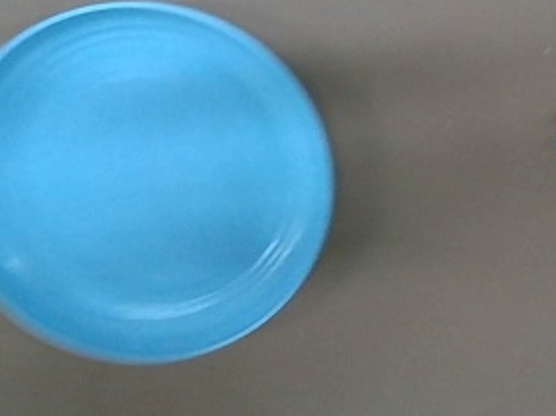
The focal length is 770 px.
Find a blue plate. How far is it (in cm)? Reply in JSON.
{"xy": [139, 166], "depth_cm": 41.5}
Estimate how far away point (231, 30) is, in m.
0.377
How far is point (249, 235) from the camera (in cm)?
43.0
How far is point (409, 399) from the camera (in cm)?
47.9
